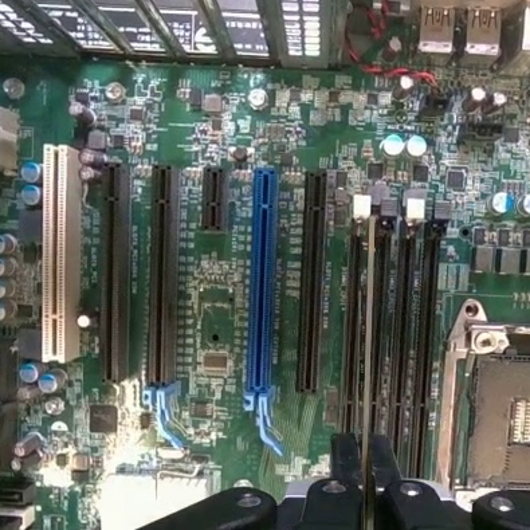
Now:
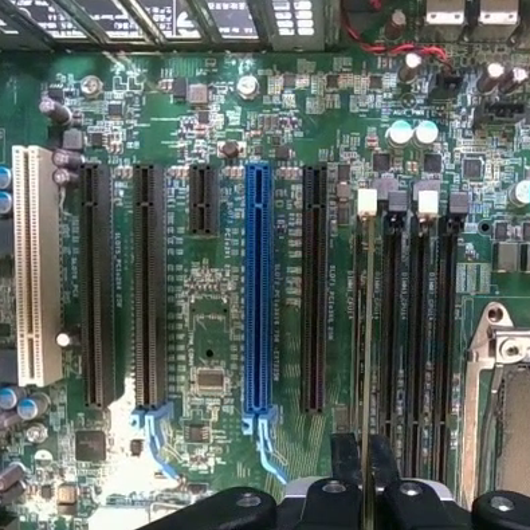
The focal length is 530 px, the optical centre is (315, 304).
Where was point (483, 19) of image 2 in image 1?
[469, 49]
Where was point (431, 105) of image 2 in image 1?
[421, 121]
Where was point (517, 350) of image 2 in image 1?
[489, 342]
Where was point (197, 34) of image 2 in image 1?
[214, 49]
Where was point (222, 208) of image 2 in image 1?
[230, 207]
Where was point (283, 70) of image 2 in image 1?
[290, 84]
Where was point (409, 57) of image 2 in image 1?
[403, 79]
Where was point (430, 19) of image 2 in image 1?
[422, 47]
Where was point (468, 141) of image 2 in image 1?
[453, 155]
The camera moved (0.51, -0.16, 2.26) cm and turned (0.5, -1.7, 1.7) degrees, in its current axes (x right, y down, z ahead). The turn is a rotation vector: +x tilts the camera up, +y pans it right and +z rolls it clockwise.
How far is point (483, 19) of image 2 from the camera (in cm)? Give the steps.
Same point in image 1: (469, 49)
Lens distortion: small
Without the rotation = (469, 49) rotated by (-0.5, 1.7, -1.7) degrees = (478, 48)
Disparity in y = 48 − 19 = 29 px
Pixels from centre = 48 − 304 = -256 px
Depth = (focal length × move down − pixels from centre × move ahead) / disparity = (530 × (-0.16) − (-256) × 2.26) / 29 = (-84.8 − (-578.56)) / 29 = 493.76 / 29 = 17.0 cm
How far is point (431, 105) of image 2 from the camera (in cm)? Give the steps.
Same point in image 1: (421, 121)
Lens distortion: small
Without the rotation = (421, 121) rotated by (-0.5, 1.7, -1.7) degrees = (432, 122)
Disparity in y = 122 − 105 = 17 px
Pixels from centre = 122 − 304 = -182 px
Depth = (focal length × move down − pixels from centre × move ahead) / disparity = (530 × (-0.16) − (-182) × 2.26) / 17 = (-84.8 − (-411.32)) / 17 = 326.52 / 17 = 19.2 cm
